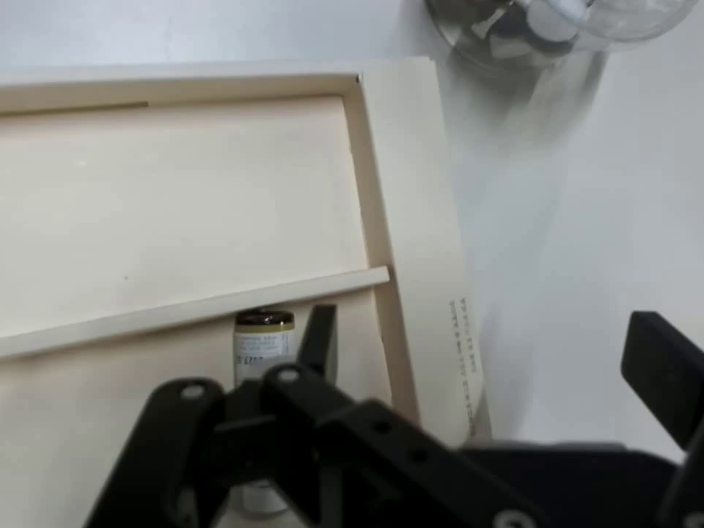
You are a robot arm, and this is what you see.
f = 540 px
So how far away from us is point x=527, y=188 in this picture?
[1] 279 mm [2] 865 mm [3] 492 mm
=> [1] 279 mm
So how far away from us is point x=523, y=357 in this picture?
[1] 277 mm [2] 159 mm
=> [1] 277 mm
So how far away from us is point x=639, y=57 in this picture?
[1] 71 mm [2] 147 mm [3] 304 mm [4] 34 mm
=> [3] 304 mm
So how far away from us is point x=520, y=42 in this picture?
[1] 244 mm [2] 343 mm
=> [1] 244 mm
So how far away from us is point x=540, y=144 in this picture?
[1] 282 mm [2] 157 mm [3] 87 mm
=> [1] 282 mm
